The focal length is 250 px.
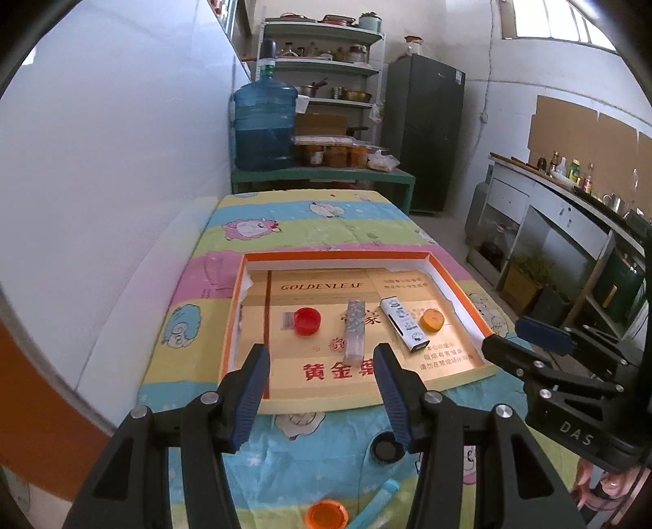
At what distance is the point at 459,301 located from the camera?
31.4cm

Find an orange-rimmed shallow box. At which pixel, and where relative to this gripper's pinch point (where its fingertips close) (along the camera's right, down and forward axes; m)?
[461, 293], offset (0.193, -0.022, 0.181)

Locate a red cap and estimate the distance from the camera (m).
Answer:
(307, 320), 0.281 m

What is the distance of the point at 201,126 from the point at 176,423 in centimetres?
61.5

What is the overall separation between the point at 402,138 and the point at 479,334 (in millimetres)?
1945

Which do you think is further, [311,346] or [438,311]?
[438,311]

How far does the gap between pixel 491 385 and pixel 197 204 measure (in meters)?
0.599

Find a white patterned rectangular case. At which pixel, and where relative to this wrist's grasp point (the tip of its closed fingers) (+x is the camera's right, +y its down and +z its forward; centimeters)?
[404, 324], offset (9.6, 1.2, 14.9)

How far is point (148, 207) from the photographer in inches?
10.08

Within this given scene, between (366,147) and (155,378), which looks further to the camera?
(366,147)

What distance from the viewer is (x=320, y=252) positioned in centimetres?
36.7

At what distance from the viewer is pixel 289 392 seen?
0.715 ft

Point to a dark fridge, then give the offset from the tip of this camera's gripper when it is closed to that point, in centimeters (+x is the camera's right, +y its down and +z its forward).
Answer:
[424, 130], offset (84.3, -130.8, 153.7)

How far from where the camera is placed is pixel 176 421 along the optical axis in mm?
66

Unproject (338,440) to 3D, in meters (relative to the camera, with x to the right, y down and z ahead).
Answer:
(0.014, 0.133, 0.182)

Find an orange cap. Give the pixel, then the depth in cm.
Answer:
[431,320], 29.0 cm

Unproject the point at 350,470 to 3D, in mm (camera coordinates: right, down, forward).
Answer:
(22, 151, 161)

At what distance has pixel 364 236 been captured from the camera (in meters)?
0.491

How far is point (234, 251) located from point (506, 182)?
4.709 feet

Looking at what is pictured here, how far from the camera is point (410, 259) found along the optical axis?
1.287ft

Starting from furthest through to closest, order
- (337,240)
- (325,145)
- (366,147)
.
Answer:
(366,147) > (325,145) > (337,240)

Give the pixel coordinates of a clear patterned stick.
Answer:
(353, 332)

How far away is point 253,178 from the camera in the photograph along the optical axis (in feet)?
3.013
